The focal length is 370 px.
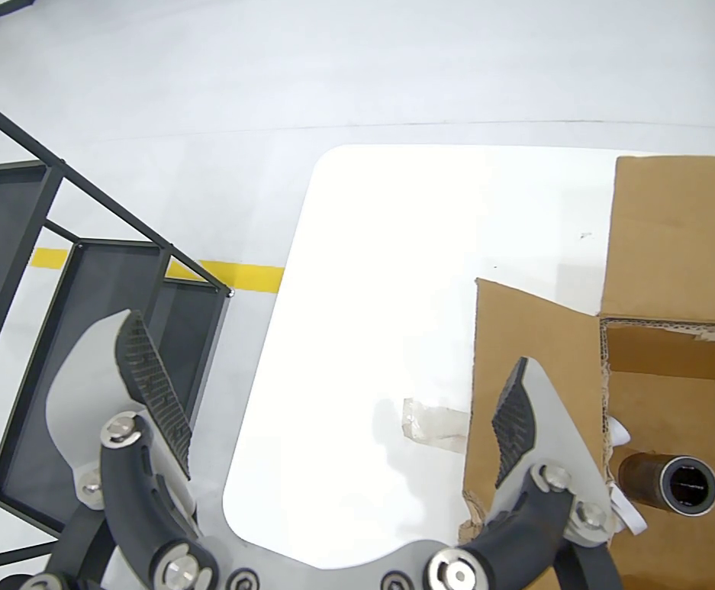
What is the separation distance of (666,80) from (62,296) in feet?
6.57

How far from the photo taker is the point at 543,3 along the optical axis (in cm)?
148.4

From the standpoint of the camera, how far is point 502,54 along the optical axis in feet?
4.66

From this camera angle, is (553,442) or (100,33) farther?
(100,33)

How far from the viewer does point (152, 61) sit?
5.942ft

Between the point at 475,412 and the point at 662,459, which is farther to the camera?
the point at 662,459

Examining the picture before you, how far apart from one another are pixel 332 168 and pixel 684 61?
1.43m

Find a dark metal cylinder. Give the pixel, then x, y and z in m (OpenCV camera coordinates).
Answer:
(676, 484), at (0.289, 0.169, 0.326)

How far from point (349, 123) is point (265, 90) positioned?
45.0 cm

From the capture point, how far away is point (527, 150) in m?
0.55

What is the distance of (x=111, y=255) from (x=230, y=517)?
0.90 m

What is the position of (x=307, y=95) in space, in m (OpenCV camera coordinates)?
(-0.201, -0.803, 1.520)

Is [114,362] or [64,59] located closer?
[114,362]

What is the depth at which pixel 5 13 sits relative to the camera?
8.080 feet

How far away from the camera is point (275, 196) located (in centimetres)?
136.2

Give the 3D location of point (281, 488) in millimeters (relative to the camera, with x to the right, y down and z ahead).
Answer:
(-93, 241, 427)

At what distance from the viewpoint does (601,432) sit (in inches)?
10.41

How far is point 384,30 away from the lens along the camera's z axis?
5.173 ft
